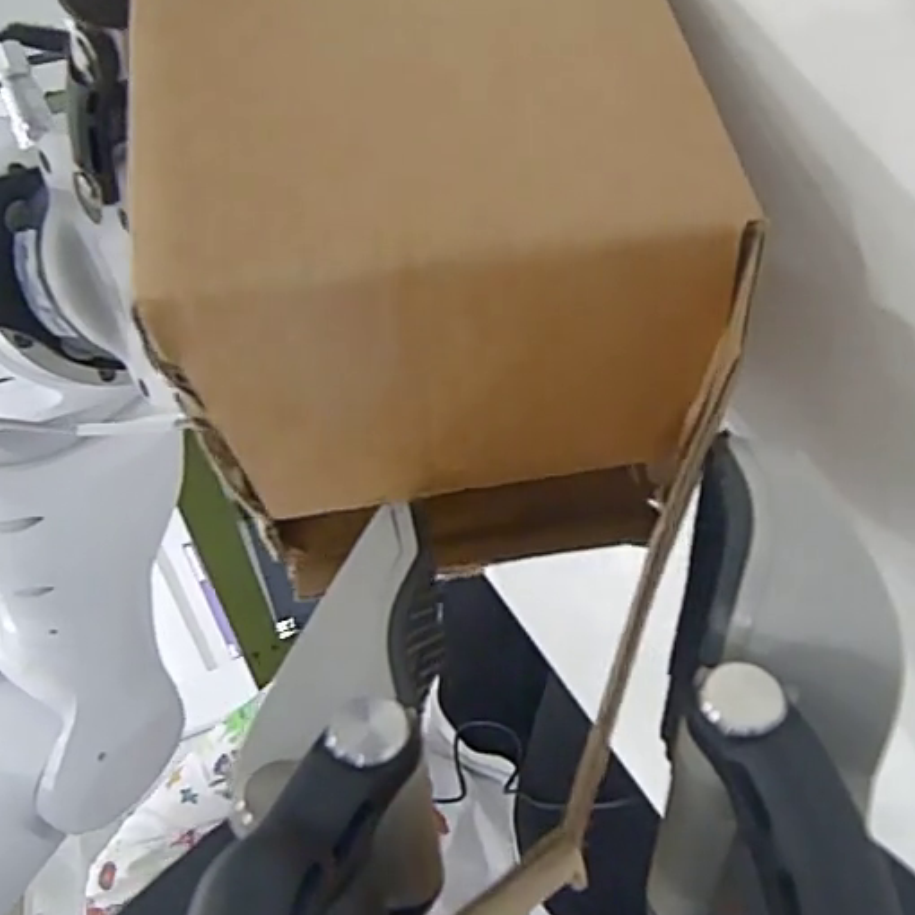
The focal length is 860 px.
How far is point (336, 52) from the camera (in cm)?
11.1
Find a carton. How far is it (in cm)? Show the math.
Location: (408, 191)
Opposite edges: (133, 267), (757, 204)
Size in the image = sqrt((757 - 133)**2 + (267 - 204)**2) = 627 px
Actual size ~ 7.4 cm
Depth = focal length * actual size / size in the image = 860 * 7.4 / 627 = 10.1 cm
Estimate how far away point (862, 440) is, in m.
0.15
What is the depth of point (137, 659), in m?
0.47
